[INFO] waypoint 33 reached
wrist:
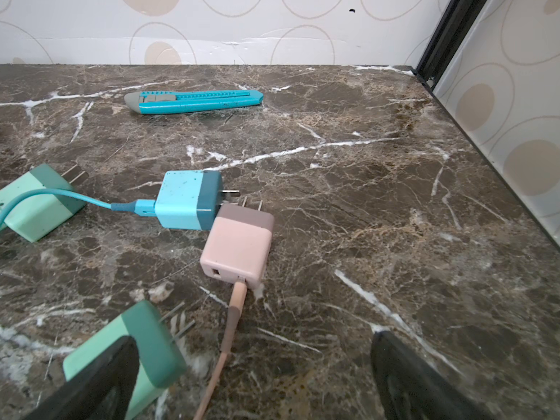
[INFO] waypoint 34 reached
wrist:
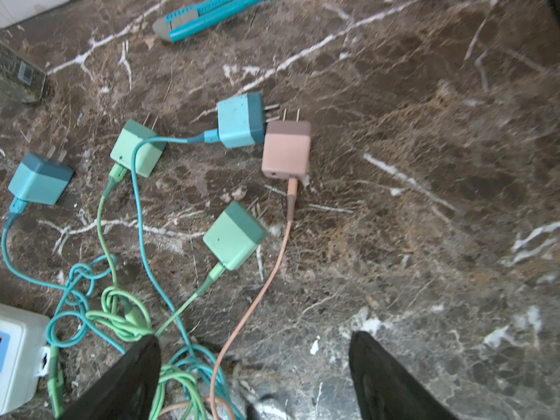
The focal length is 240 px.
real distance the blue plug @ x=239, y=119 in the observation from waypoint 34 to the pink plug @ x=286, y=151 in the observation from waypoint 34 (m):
0.06
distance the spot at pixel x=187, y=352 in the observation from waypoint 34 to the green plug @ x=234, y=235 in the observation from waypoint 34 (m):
0.12
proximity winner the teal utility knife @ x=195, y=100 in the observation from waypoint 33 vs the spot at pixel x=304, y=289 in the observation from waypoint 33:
spot at pixel x=304, y=289 in the observation from waypoint 33
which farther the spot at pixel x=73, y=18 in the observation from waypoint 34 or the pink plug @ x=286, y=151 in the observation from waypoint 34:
spot at pixel x=73, y=18 in the observation from waypoint 34
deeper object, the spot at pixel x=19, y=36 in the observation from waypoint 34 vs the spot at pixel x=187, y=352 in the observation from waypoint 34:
spot at pixel x=19, y=36 in the observation from waypoint 34
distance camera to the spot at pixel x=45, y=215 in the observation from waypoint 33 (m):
0.16
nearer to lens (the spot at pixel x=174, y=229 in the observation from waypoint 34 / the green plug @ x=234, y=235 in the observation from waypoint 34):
green plug @ x=234, y=235 in the observation from waypoint 34
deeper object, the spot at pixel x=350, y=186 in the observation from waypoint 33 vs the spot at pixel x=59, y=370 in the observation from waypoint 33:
spot at pixel x=350, y=186 in the observation from waypoint 33
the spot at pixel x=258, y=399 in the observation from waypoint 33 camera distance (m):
0.13
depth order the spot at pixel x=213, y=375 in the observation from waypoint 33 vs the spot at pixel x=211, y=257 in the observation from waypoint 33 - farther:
spot at pixel x=211, y=257 in the observation from waypoint 33
